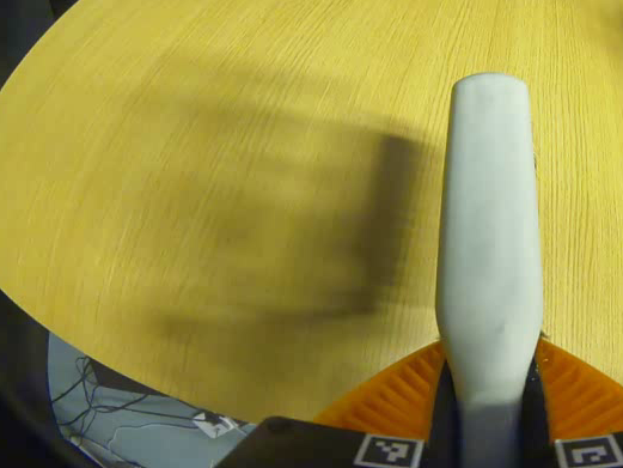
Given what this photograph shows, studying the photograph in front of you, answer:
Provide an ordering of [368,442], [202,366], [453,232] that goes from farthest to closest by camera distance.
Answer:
1. [202,366]
2. [453,232]
3. [368,442]

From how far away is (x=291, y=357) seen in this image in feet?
0.723

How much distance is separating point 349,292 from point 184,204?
0.123 m

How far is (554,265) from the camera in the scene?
229 millimetres

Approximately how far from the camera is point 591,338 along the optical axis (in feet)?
0.689

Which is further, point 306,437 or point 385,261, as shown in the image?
point 385,261

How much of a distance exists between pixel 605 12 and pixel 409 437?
1.957 ft

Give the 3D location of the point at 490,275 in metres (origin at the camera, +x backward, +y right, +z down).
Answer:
(-0.109, 0.054, 0.016)

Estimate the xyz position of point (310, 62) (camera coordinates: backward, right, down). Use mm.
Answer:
(-280, -11, -149)

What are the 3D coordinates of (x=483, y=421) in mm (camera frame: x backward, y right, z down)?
(-98, 44, 69)

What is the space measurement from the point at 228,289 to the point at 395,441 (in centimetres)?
16.7

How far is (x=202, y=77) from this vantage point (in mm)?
276

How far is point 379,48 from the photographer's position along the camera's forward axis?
0.938 feet

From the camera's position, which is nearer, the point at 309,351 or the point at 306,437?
the point at 306,437

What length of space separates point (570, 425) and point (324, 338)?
0.159 meters

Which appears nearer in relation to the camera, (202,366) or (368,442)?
(368,442)

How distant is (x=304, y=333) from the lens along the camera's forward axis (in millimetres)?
224

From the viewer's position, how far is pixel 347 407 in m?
0.107

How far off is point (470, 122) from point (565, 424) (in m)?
0.125

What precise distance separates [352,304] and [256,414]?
102mm

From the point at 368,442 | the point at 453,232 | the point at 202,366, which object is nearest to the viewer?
the point at 368,442

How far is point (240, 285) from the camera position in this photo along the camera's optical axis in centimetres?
23.3

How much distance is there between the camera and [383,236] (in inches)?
9.46
